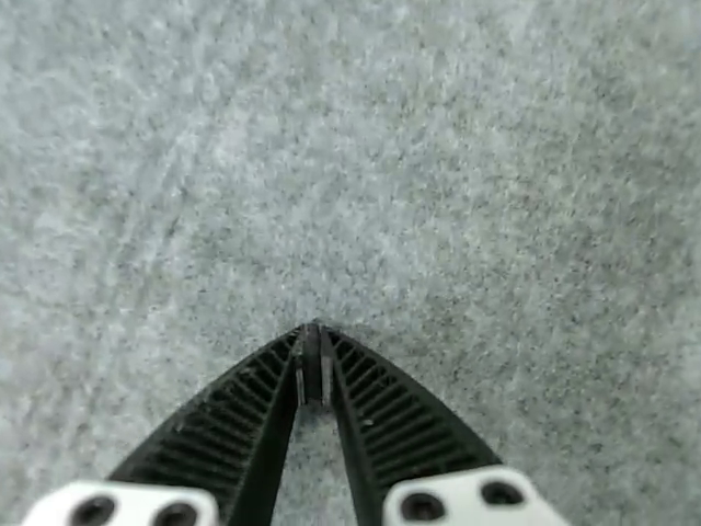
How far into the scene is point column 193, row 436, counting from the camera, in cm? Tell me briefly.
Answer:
Roughly 9.0 cm.
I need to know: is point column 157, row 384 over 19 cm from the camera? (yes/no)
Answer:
no
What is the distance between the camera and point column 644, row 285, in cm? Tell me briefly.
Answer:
It's 12.1 cm away.
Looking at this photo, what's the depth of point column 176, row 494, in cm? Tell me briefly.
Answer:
That's 7.3 cm.
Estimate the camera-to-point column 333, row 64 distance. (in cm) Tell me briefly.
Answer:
It's roughly 11.8 cm from the lens.
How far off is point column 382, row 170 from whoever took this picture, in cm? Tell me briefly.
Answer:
Maybe 11.9 cm.
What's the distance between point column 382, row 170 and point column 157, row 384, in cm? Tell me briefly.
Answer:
Best guess: 7.5 cm.
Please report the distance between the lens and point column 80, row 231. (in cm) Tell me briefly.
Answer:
Depth: 11.9 cm.
